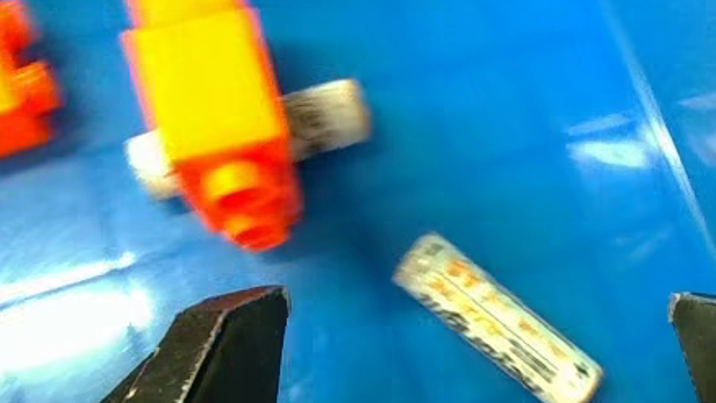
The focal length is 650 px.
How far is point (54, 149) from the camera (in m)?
0.136
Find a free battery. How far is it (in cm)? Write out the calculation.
Location: (495, 323)
Edges: (408, 250), (591, 399)
Size in pixels = sqrt((591 - 408)^2 + (399 - 250)^2) = 236 px
Physical size ≈ 5.0 cm
Distance = focal length * physical size / size in pixels = 650 * 5.0 / 236 = 13.8 cm
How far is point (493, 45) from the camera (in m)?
0.161
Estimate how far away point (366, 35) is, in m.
0.154
